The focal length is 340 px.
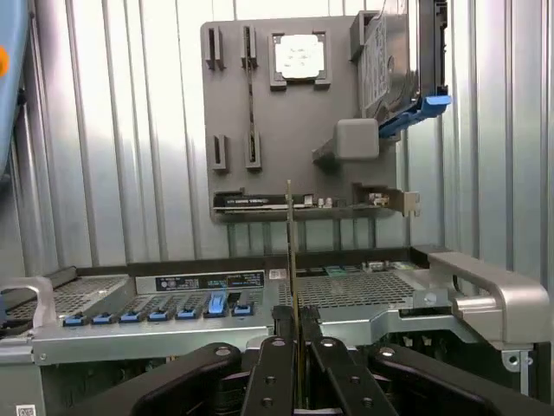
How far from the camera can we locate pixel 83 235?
387 mm

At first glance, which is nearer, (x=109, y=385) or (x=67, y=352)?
(x=67, y=352)

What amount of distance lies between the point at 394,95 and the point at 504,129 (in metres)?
0.207

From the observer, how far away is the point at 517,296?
0.223 meters

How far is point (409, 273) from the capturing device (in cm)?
32.4

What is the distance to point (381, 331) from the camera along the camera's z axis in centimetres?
23.1

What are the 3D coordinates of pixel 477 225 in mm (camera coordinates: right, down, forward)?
(231, 15, 387)

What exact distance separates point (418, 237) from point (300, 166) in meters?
0.158

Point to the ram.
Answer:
(289, 251)

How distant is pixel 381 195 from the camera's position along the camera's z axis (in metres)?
0.312

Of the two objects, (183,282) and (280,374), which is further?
(183,282)

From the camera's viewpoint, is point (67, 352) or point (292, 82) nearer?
point (67, 352)

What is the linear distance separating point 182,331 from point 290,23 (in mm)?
321

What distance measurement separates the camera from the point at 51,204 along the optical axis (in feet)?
1.261

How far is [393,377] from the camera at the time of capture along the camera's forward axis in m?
0.095

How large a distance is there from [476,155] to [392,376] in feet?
1.190

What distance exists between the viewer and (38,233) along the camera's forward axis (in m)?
0.386

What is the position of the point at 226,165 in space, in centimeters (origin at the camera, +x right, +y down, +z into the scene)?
(-5.2, -4.9, 35.8)
